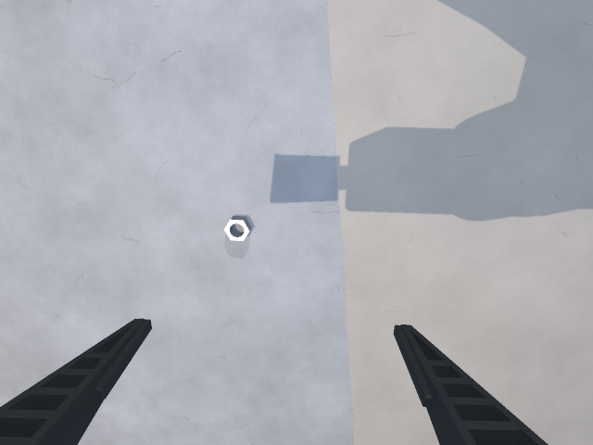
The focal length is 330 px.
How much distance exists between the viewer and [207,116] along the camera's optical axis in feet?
0.709

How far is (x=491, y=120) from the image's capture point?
0.210 meters

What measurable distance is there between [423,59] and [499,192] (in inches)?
4.07

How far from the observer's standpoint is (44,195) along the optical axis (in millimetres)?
240

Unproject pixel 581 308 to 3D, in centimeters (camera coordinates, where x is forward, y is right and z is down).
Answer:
(25.2, 22.0, 6.6)

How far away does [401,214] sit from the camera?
233 millimetres

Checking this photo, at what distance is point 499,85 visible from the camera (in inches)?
7.98

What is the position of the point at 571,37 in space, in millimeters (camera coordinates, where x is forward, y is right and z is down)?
(193, 162, -109)

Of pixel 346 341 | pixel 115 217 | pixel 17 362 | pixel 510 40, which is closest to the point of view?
pixel 510 40

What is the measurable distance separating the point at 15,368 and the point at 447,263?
38.7 centimetres

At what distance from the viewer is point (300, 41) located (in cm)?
19.9

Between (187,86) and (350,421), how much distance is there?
31.0cm

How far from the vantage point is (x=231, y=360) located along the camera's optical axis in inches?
11.16

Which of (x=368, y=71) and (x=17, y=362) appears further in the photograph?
(x=17, y=362)

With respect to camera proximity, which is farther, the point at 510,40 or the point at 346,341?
the point at 346,341

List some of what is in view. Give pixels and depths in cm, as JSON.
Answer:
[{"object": "nut", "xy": [233, 233], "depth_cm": 23.8}]

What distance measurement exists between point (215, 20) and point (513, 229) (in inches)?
9.56

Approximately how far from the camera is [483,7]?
0.189 metres
